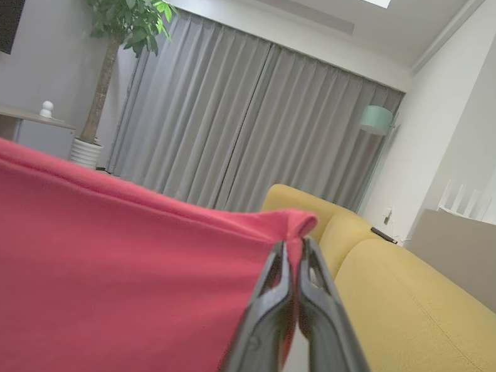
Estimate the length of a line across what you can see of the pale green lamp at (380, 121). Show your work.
True size ≈ 29.0 cm
Endpoints: (363, 115), (392, 126)
Size in the image = sqrt((392 - 363)^2 + (126 - 115)^2) = 31 px
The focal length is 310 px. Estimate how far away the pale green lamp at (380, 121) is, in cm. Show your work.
Distance from the camera = focal length * true size / size in the image = 310 * 29.0 / 31 = 290.0 cm
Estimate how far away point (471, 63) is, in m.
1.661
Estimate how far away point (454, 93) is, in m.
1.757
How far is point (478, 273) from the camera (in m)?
0.951
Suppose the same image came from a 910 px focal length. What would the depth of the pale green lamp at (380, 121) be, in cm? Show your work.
Distance from the camera = focal length * true size / size in the image = 910 * 29.0 / 31 = 851.3 cm
